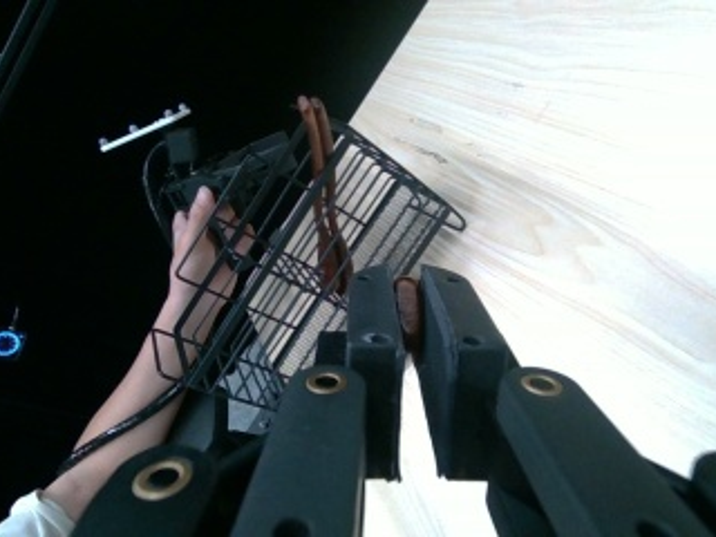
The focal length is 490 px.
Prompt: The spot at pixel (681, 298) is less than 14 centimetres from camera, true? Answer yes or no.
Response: no

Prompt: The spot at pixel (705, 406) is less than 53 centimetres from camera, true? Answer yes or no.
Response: yes

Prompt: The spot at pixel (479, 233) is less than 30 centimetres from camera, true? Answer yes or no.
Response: no

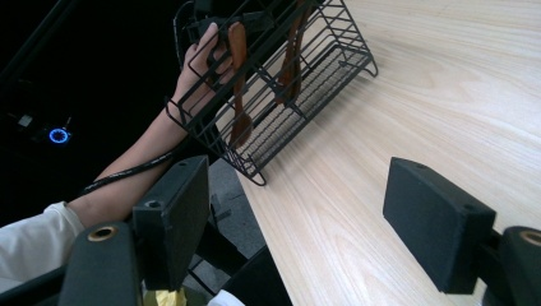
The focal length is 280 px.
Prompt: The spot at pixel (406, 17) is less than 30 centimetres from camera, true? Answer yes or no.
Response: no

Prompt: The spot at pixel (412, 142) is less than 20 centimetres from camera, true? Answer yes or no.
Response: no

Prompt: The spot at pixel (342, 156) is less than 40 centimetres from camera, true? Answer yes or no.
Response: yes

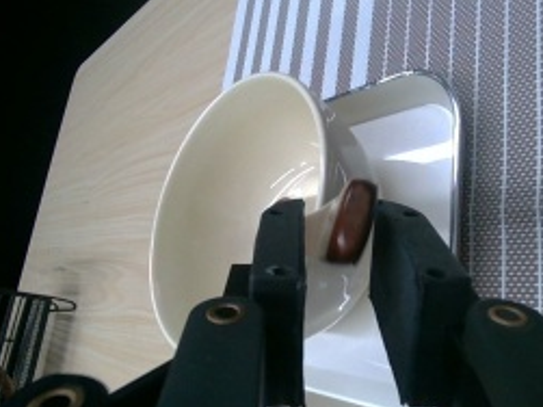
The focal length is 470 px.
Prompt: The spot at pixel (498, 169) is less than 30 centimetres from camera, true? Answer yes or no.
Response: yes

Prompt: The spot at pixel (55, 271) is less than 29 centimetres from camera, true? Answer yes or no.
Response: no

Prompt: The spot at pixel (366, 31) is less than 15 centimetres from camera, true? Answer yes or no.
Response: no

